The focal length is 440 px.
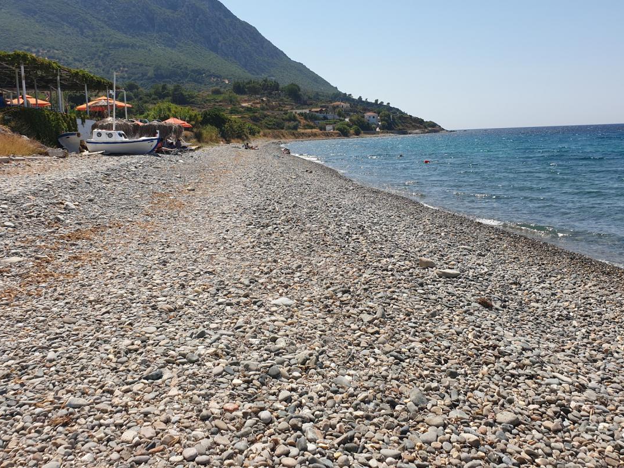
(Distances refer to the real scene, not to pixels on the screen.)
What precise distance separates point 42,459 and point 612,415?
5.89 m

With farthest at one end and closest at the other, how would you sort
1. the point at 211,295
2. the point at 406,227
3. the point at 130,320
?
the point at 406,227
the point at 211,295
the point at 130,320

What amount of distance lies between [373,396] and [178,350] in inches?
95.3

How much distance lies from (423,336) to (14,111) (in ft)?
91.3

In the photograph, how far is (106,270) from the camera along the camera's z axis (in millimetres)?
8093

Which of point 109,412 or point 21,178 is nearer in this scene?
point 109,412

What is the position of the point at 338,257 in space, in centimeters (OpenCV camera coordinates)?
(60, 52, 992)

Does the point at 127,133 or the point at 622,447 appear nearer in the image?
the point at 622,447

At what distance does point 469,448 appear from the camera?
4259mm

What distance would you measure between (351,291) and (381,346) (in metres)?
1.95

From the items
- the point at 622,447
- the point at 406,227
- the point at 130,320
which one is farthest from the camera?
the point at 406,227

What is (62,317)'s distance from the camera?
20.0 feet

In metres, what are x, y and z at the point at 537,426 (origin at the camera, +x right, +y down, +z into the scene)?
(2.43, 2.08, 4.71)

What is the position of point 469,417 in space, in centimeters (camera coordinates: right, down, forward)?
(171, 199, 473)

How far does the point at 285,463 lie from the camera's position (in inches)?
150

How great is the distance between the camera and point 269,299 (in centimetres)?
725

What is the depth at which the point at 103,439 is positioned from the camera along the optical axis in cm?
389

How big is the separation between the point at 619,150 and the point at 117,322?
7402cm

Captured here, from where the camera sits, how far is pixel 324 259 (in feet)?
31.7

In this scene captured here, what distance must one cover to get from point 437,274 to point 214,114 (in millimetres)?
70680

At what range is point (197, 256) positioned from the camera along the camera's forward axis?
9231 millimetres

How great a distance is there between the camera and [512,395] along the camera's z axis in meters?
5.17

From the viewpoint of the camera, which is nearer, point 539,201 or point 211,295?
point 211,295
